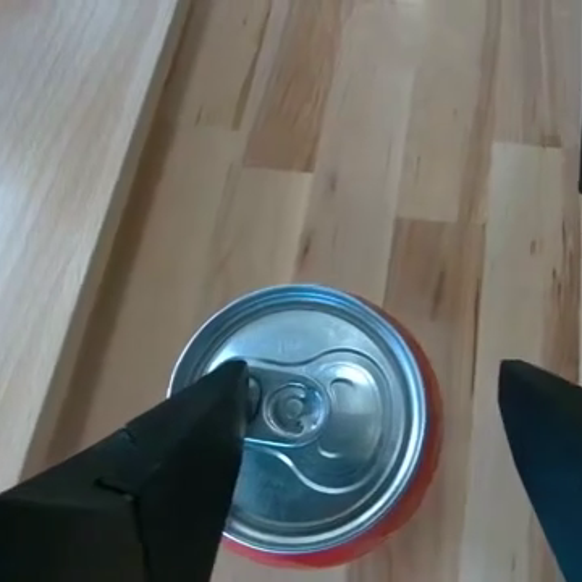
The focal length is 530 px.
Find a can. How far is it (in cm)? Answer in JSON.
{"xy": [343, 442], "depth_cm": 10.6}
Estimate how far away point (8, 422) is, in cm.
18.9
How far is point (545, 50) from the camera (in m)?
0.28
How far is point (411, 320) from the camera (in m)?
0.24
